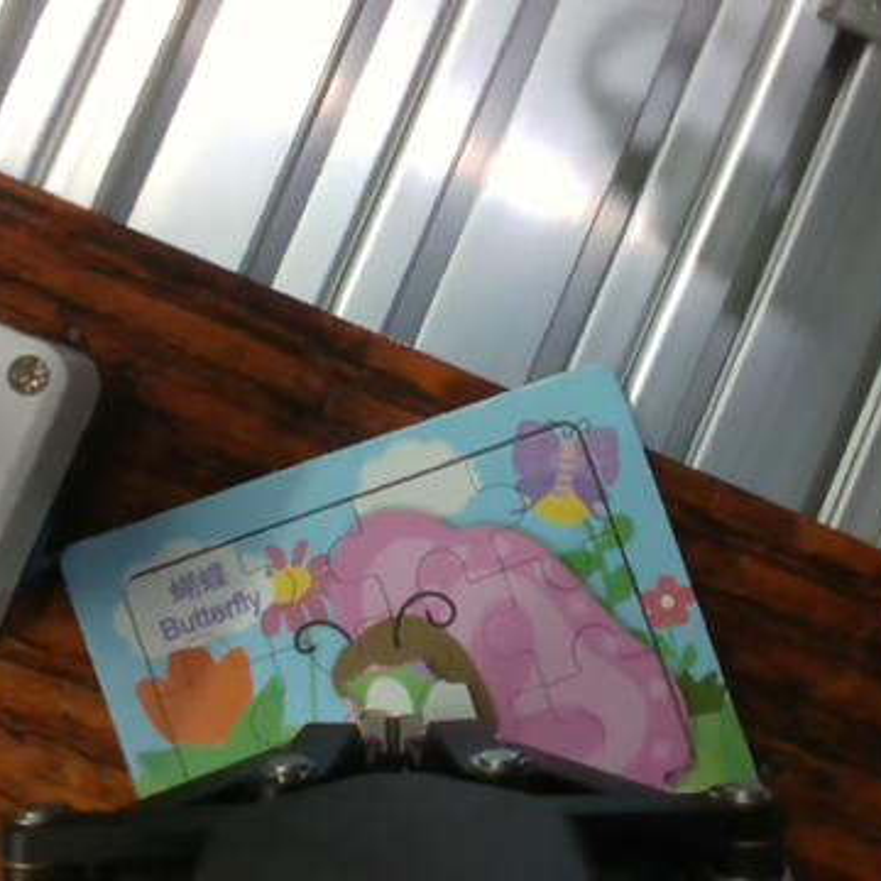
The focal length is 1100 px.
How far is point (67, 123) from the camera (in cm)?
28.2
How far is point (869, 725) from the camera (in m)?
0.290
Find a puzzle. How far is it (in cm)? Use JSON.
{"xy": [441, 578], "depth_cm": 27.9}
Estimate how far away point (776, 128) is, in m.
0.295
